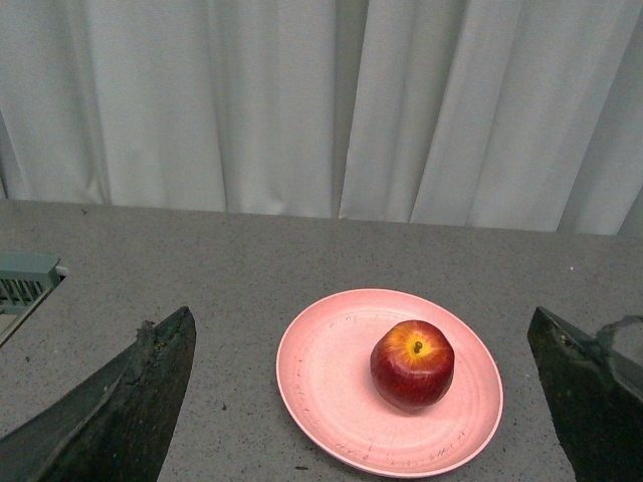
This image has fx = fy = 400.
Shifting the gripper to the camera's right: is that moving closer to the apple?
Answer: yes
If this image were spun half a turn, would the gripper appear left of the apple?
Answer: no
